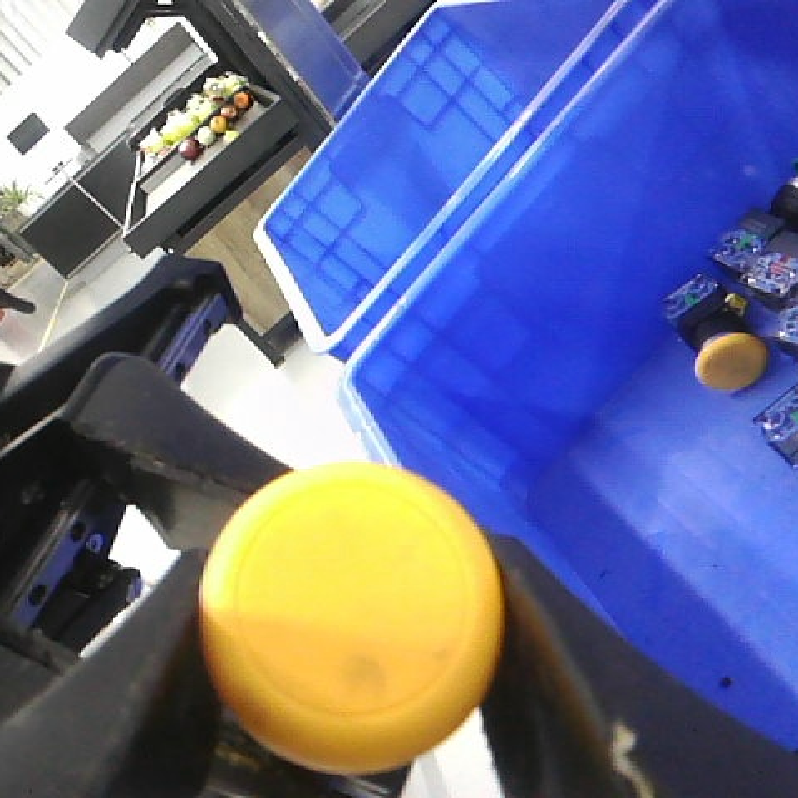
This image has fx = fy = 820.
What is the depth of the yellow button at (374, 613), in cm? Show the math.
Real size: about 3.6 cm
Edge pixels: (202, 650), (502, 587)
Apparent size = sqrt((502 - 202)^2 + (650 - 587)^2) = 307 px
Depth = focal length * real size / apparent size = 820 * 3.6 / 307 = 9.6 cm
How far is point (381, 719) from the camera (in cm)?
8.9
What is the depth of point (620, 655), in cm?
8.2
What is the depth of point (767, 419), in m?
0.422
